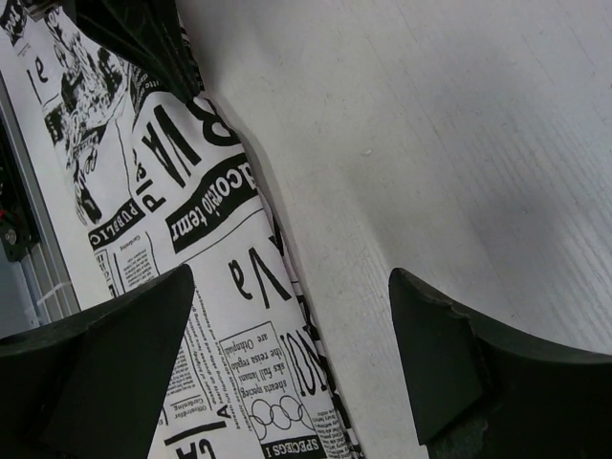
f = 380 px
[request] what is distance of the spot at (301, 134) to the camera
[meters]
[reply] 0.246
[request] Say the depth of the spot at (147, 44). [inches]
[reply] 8.7
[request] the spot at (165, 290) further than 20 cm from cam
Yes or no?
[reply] No
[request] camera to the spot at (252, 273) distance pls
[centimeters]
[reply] 26.5
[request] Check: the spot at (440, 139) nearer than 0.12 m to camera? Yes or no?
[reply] No
